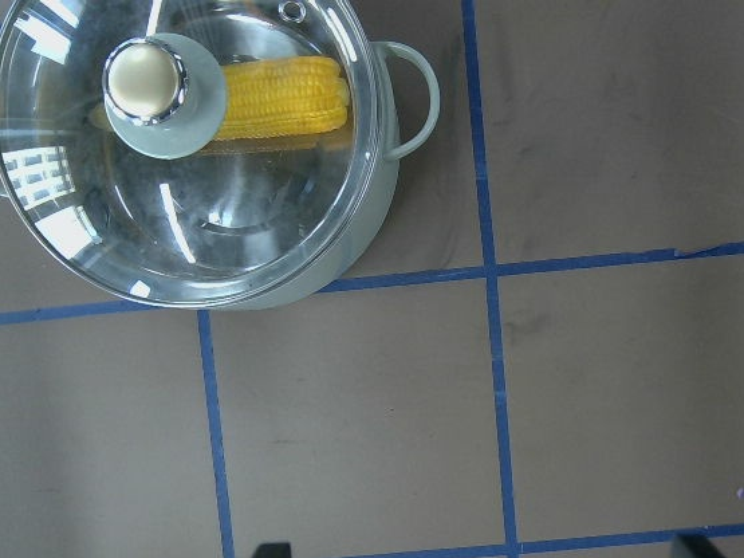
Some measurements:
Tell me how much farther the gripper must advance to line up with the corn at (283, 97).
Still 266 mm.
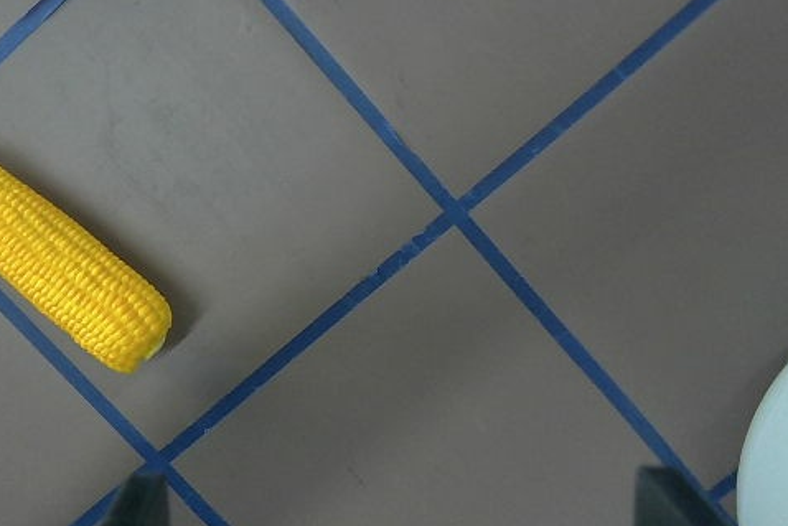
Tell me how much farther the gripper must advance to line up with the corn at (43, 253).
Still 245 mm.
